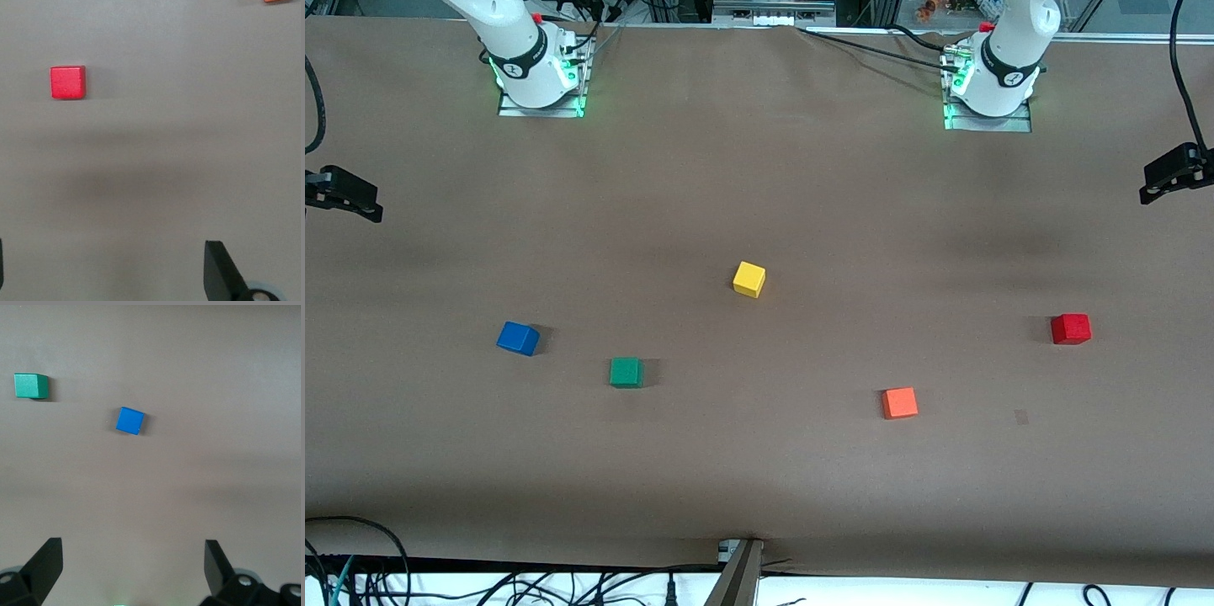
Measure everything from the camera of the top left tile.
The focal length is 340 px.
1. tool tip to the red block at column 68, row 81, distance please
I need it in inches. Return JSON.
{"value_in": 15.7}
